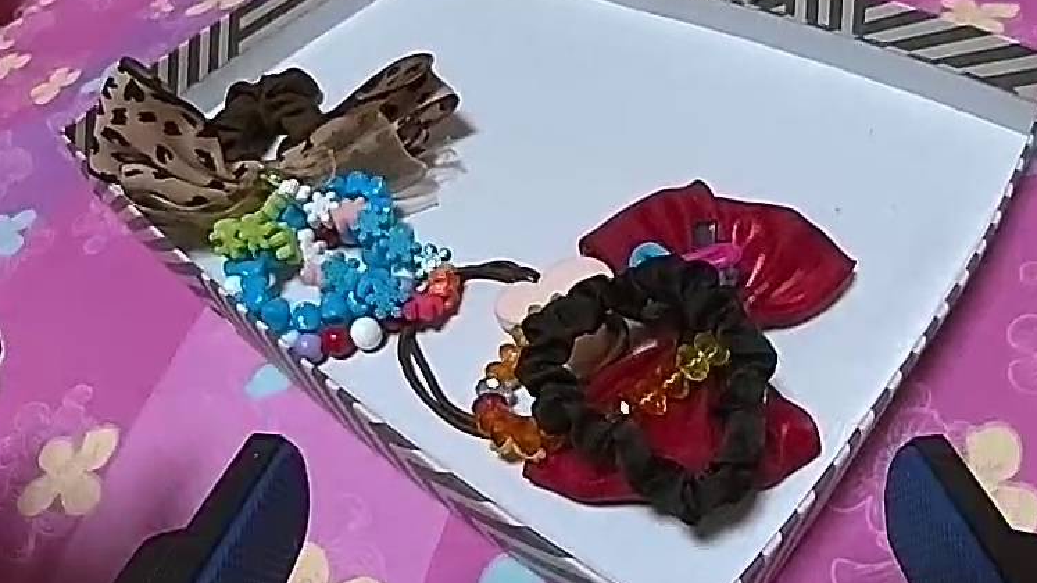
| est. distance the leopard-print bow at (186,165) to the black scrunchie at (680,297) | 18.0 centimeters |
| the black scrunchie at (680,297) width across | 5.2 centimeters |
| farther from lens, the black scrunchie at (680,297) or the leopard-print bow at (186,165) | the leopard-print bow |
